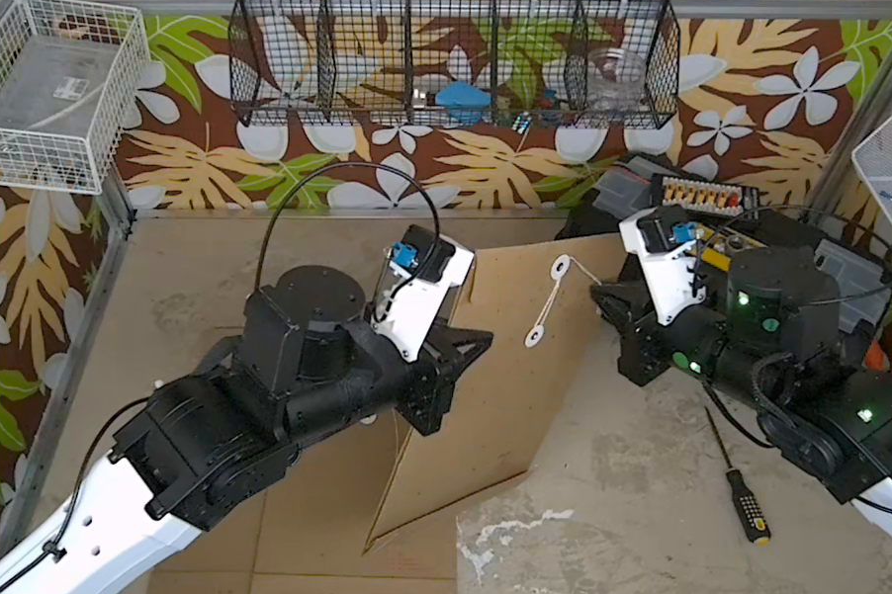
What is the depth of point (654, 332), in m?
0.598
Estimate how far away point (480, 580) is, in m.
0.857
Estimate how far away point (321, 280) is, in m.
0.463
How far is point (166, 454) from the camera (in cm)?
43.1
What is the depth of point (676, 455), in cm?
95.9
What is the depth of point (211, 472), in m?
0.421
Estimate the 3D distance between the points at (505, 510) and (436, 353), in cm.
45.8
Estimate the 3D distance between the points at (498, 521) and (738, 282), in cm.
51.4
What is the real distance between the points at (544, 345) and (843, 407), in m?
0.256
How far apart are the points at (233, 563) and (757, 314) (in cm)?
65.8
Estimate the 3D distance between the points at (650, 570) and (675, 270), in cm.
45.3
